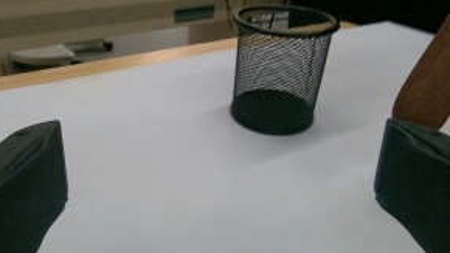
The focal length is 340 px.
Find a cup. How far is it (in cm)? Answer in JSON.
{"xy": [270, 98], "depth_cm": 29.7}
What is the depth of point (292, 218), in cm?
22.7
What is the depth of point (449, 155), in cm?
7.3
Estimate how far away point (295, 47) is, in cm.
26.8
